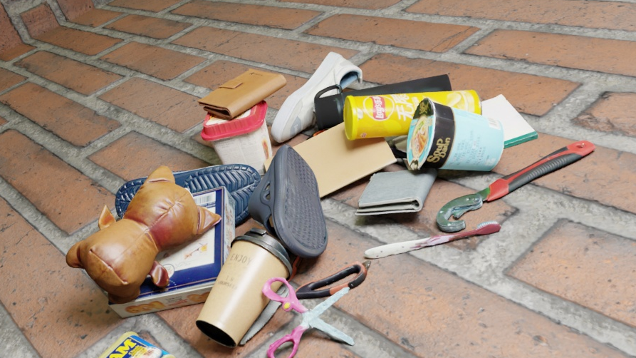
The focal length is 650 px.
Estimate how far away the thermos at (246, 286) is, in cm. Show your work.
Opposite edges: (275, 238), (206, 335)
Physical size parallel to the image plane ≈ 15.6 cm
Apparent size = √((275 − 206)² + (335 − 238)²) = 119 px
Depth = focal length × physical size ÷ apparent size = 650 × 15.6 ÷ 119 = 85.2 cm
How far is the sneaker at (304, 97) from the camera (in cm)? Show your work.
Opposite edges: (350, 61), (273, 139)
Physical size parallel to the image plane ≈ 21.5 cm
Apparent size = √((350 − 273)² + (139 − 61)²) = 110 px
Depth = focal length × physical size ÷ apparent size = 650 × 21.5 ÷ 110 = 127.0 cm
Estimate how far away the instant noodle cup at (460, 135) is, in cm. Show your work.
Opposite edges: (407, 134), (503, 134)
Physical size parallel to the image plane ≈ 14.4 cm
Apparent size = 503 − 407 = 96 px
Depth = focal length × physical size ÷ apparent size = 650 × 14.4 ÷ 96 = 97.5 cm
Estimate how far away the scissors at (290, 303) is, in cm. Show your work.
Opposite edges: (239, 342), (354, 342)
Physical size parallel to the image plane ≈ 15.9 cm
Apparent size = 354 − 239 = 115 px
Depth = focal length × physical size ÷ apparent size = 650 × 15.9 ÷ 115 = 89.9 cm
